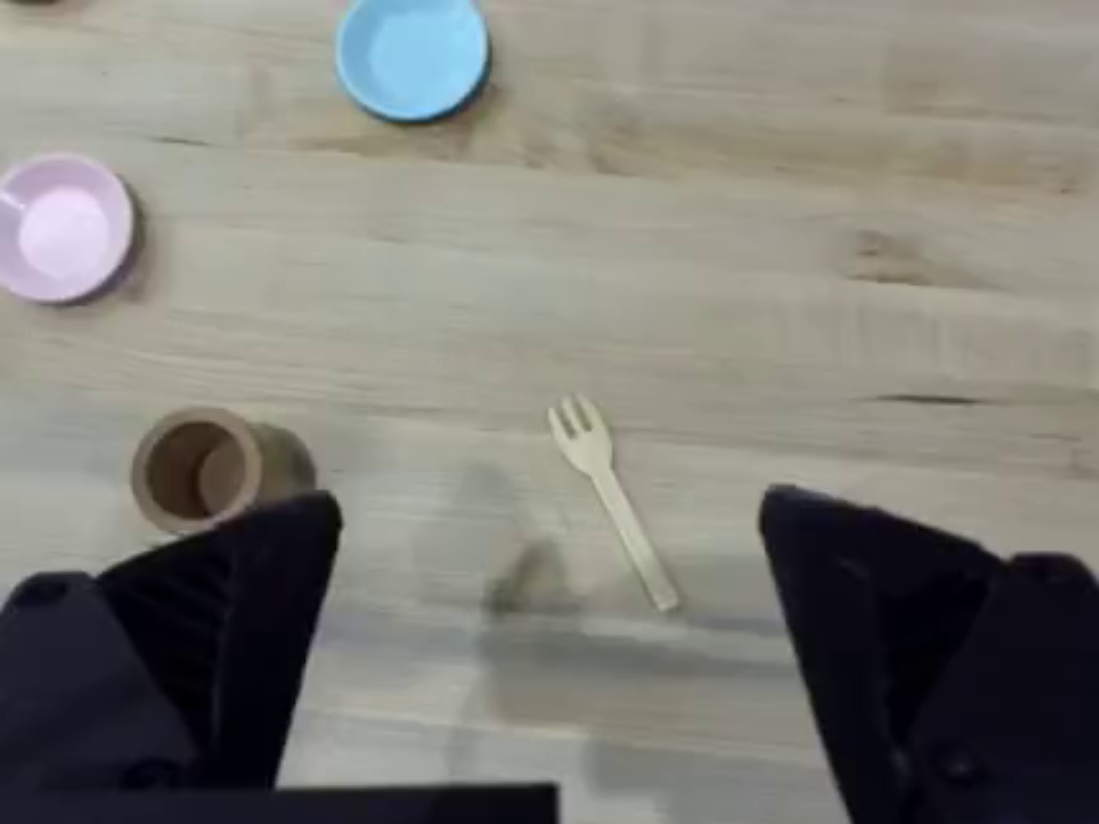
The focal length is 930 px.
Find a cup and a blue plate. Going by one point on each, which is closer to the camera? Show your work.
Cup: pixel (200, 470), depth: about 43.3 cm
Blue plate: pixel (414, 54), depth: about 48.7 cm
Comparison: 43.3 < 48.7
Closer to the camera: cup
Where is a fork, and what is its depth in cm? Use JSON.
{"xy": [613, 501], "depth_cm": 44.9}
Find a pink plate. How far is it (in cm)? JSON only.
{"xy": [57, 228], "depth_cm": 47.9}
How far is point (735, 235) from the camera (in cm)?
47.1
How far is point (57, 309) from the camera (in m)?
0.477
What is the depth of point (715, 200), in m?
0.474
